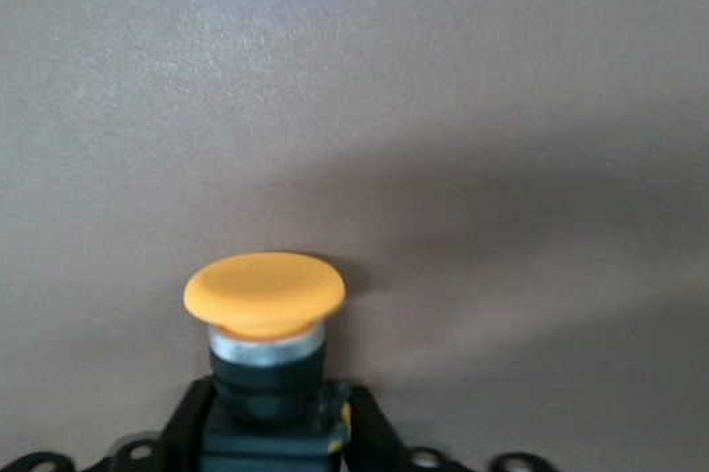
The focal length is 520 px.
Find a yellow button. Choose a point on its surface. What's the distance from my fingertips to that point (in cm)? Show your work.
Where the fingertips would meet: pixel (286, 412), depth ≈ 16.4 cm
Yellow button: pixel (258, 296), depth ≈ 11.9 cm
Forward = object depth − fingertip depth = 11.9 − 16.4 = -4.5 cm
Right of the fingertips ≈ -0.3 cm
Down from the fingertips ≈ -4.3 cm
Total distance = √(forward² + right² + down²) = √((-4.5)² + (-0.3)² + (-4.3)²) = 6.2 cm
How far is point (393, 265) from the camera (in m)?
0.141
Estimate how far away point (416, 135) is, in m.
0.133
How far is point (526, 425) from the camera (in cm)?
14.5
